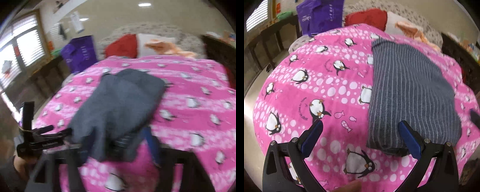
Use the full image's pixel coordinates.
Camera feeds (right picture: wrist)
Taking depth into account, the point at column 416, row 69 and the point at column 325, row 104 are 0.23 metres apart.
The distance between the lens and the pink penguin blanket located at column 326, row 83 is 0.21 metres.
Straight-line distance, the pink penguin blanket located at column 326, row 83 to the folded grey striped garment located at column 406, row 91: 0.17 metres.
